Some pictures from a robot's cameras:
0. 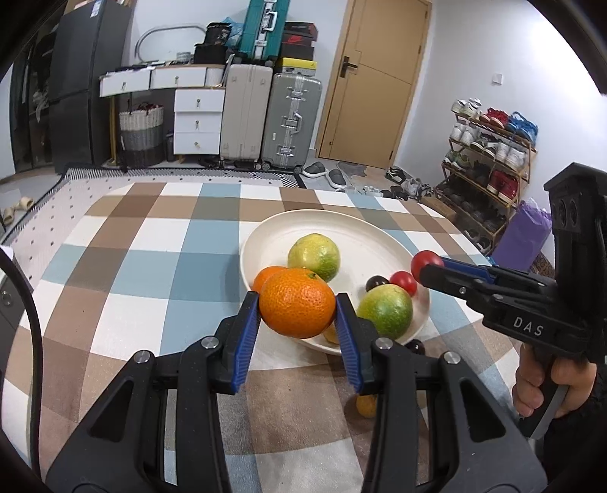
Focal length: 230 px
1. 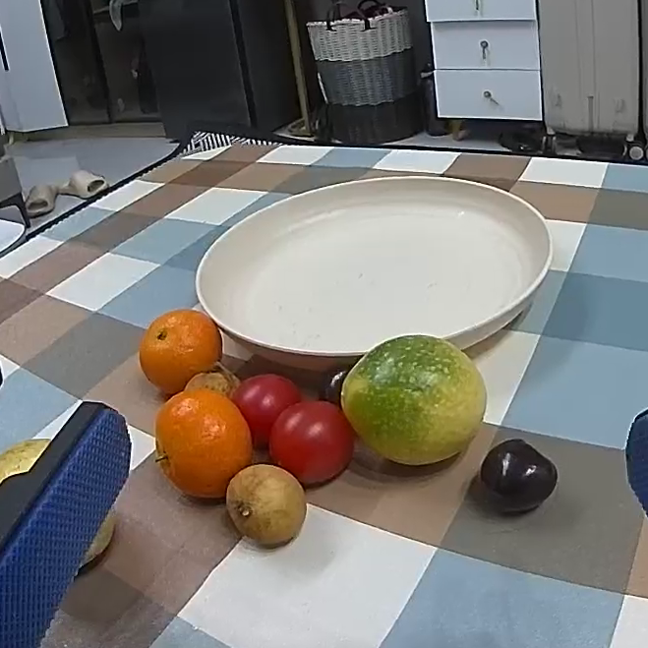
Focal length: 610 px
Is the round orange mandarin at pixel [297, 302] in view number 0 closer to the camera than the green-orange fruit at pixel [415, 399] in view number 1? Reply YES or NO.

YES

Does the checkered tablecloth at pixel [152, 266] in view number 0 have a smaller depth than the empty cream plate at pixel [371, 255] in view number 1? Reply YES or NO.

YES

